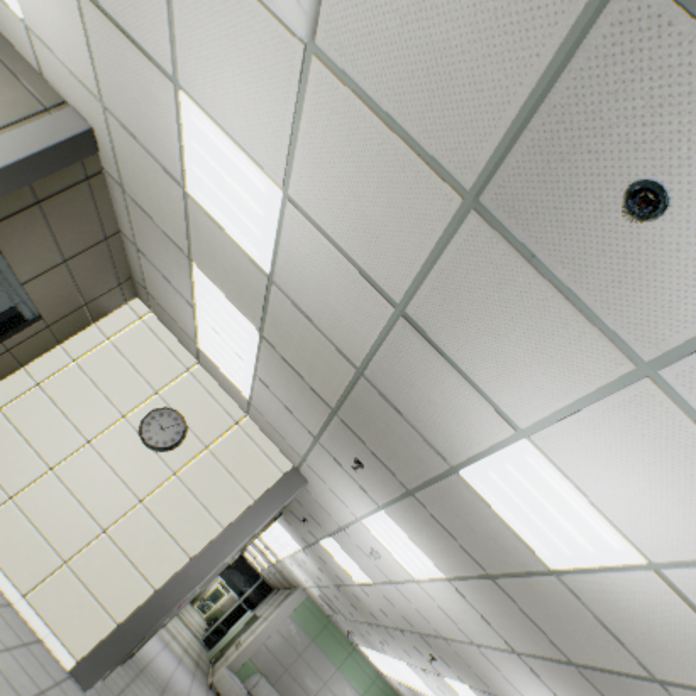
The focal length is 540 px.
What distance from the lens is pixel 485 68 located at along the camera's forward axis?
6.23ft

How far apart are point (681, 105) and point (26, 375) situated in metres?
7.53

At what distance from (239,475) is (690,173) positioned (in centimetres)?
639

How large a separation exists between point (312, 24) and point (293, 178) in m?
0.93

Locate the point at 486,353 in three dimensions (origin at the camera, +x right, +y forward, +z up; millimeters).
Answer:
(737, 2825, -30)

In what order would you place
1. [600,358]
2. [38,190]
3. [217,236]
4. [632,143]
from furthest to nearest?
[38,190]
[217,236]
[600,358]
[632,143]

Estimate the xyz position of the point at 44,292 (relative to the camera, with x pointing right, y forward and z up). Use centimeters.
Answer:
(-338, 627, 61)

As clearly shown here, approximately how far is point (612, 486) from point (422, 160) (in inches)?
74.3

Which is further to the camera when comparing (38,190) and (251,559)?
(251,559)

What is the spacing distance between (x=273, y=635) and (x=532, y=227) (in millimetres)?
15330

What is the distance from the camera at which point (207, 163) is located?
384 centimetres

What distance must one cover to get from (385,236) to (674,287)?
144 cm

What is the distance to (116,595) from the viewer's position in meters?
6.25

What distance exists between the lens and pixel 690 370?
1.99m

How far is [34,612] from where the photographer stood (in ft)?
19.8

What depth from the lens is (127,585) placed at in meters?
6.32

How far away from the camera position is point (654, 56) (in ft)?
4.93

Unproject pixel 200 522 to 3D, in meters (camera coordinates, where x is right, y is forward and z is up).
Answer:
(-1.82, 6.76, -2.18)

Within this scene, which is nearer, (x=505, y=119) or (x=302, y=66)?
(x=505, y=119)

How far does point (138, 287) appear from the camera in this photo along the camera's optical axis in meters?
7.43

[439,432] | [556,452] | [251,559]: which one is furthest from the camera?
[251,559]

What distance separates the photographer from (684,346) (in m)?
1.96

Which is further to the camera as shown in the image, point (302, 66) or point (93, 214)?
point (93, 214)
